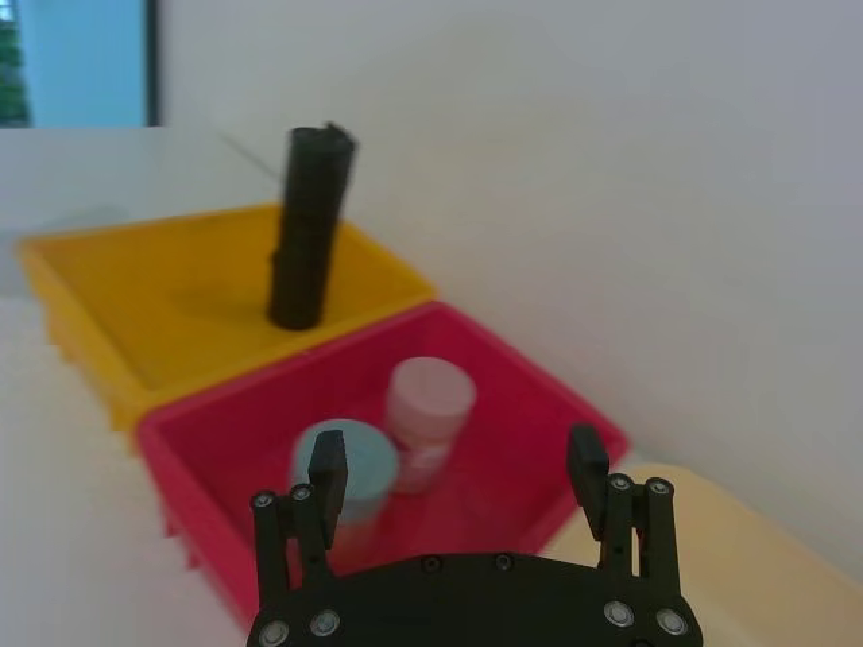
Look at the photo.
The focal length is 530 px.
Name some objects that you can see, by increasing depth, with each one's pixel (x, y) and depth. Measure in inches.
bottle with blue lid: [372, 460]; 10.3 in
bottle with pink lid: [429, 399]; 12.2 in
black cylinder: [320, 159]; 14.3 in
red plastic bin: [504, 487]; 14.9 in
yellow plastic bin: [153, 313]; 16.5 in

